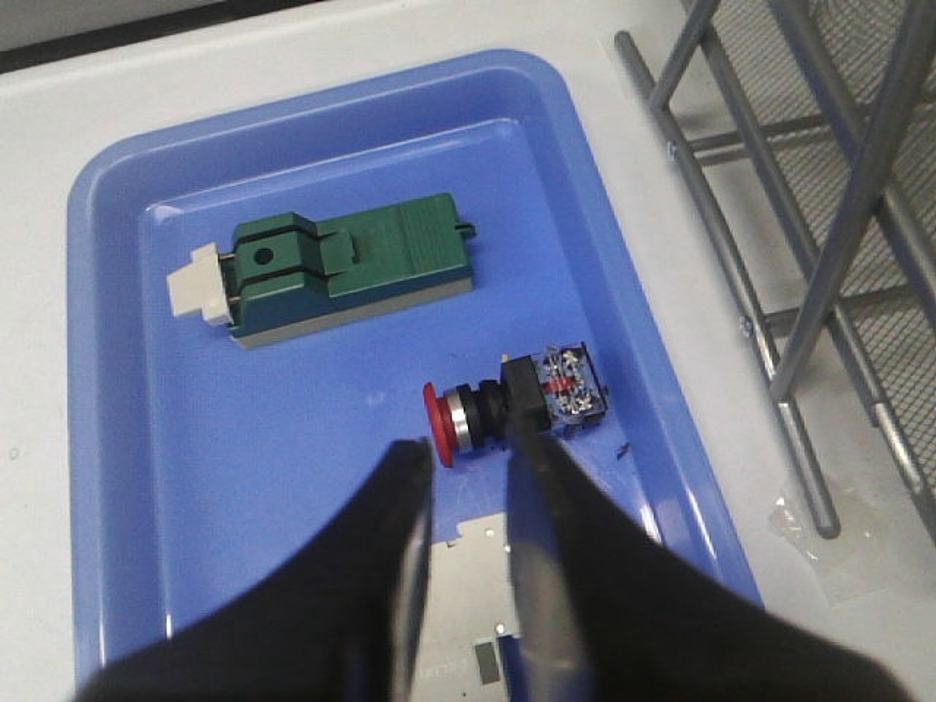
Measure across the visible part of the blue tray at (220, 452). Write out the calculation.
Real span ≈ 26.4 cm
Edges: (71, 390), (652, 322)
Span in pixels = sqrt((652 - 71)^2 + (390 - 322)^2) = 585 px
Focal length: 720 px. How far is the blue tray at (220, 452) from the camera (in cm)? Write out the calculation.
Distance from the camera = focal length * real span / span in pixels = 720 * 26.4 / 585 = 32.5 cm
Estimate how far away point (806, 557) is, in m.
0.30
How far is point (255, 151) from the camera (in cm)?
38.3
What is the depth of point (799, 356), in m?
0.28
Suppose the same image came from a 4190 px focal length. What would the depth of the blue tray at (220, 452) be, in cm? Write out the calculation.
Distance from the camera = focal length * real span / span in pixels = 4190 * 26.4 / 585 = 189.1 cm
